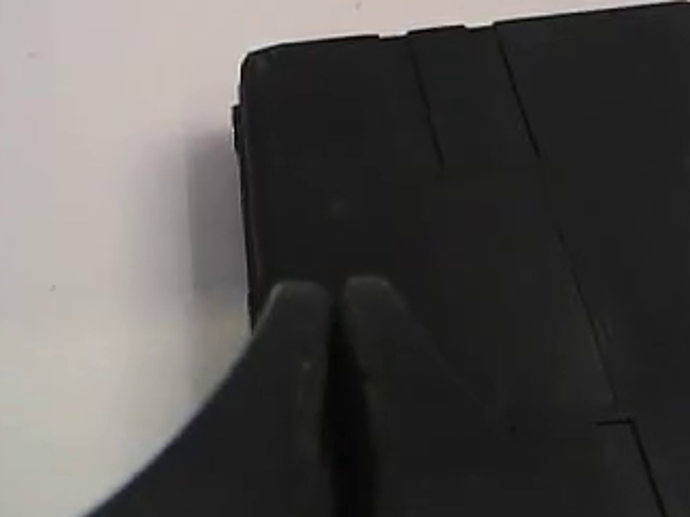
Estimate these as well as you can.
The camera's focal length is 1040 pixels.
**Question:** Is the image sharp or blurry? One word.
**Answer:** Blurry

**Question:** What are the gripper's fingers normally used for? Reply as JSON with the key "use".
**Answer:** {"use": "grasping and holding objects"}

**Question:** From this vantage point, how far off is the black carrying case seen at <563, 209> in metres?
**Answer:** Around 0.393 m.

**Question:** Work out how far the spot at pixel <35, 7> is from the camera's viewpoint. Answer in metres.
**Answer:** Around 0.544 m.

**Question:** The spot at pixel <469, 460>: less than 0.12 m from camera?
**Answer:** Yes.

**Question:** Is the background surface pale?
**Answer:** Yes, it's pale.

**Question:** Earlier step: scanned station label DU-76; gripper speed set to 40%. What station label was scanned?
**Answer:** It was DU-76.

